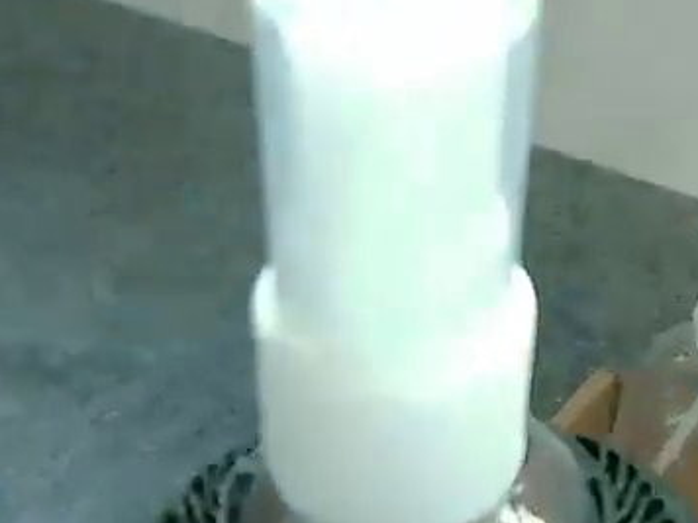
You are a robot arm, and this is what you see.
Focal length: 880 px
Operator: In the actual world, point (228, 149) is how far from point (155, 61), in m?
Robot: 0.085
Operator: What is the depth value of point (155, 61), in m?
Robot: 0.466
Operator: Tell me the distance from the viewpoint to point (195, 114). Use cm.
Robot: 43.3
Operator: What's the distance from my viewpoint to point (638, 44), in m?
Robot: 0.342
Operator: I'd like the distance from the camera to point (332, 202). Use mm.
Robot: 75
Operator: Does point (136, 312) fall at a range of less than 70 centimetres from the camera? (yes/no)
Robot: Yes.
